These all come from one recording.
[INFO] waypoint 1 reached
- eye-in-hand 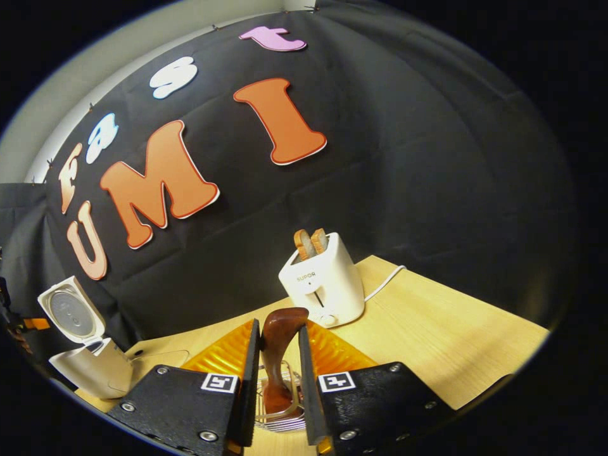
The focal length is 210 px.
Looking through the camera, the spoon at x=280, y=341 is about 12 cm away.
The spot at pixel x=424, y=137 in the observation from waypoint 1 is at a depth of 46 cm.
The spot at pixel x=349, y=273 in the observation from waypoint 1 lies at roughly 38 cm from the camera.
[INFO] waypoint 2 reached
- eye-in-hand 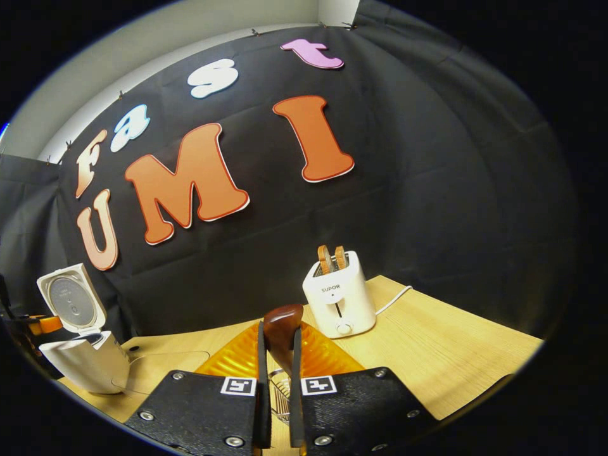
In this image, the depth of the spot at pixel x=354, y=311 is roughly 37 cm.
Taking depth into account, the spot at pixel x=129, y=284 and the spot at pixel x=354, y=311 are 76 cm apart.
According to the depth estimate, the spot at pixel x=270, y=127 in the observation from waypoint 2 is 53 cm from the camera.
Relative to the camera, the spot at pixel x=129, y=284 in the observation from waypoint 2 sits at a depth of 51 cm.
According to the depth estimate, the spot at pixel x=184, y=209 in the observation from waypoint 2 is 52 cm from the camera.
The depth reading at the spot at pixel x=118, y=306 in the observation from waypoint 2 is 53 cm.
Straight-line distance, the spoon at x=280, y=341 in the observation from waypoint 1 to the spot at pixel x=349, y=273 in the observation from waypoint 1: 28 cm.
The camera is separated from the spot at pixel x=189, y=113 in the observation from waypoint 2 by 50 cm.
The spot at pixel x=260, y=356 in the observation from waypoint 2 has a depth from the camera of 9 cm.
